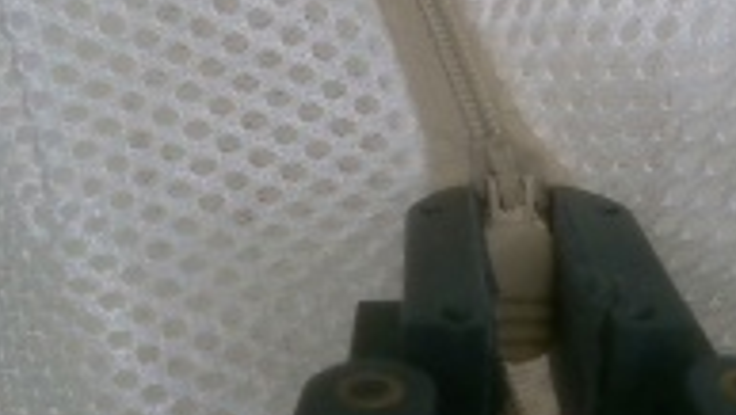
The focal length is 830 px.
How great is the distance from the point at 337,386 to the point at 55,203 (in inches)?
1.71

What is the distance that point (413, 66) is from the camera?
96 mm

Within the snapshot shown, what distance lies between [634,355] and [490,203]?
0.027 metres

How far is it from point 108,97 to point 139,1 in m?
0.011

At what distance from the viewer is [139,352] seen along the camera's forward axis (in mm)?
94

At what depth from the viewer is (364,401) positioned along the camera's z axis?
66 millimetres

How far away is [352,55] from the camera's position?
0.096 meters

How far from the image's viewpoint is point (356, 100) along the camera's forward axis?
0.096 meters

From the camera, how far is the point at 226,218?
94 mm

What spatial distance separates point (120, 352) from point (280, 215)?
2.3cm

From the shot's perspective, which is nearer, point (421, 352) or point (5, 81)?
point (421, 352)

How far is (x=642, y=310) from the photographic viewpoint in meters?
0.072

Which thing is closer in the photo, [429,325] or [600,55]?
[429,325]

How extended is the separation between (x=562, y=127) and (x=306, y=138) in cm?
3.0

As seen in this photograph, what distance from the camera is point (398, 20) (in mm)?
97

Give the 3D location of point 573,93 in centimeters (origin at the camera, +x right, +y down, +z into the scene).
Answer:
(2.5, -1.4, 9.6)

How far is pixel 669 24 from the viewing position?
0.309 feet

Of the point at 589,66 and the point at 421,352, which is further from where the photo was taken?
the point at 589,66

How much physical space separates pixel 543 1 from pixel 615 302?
41mm

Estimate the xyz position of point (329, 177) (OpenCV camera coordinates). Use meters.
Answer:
(-0.004, -0.003, 0.095)

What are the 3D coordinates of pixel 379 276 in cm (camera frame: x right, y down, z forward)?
(0.2, 0.8, 9.5)
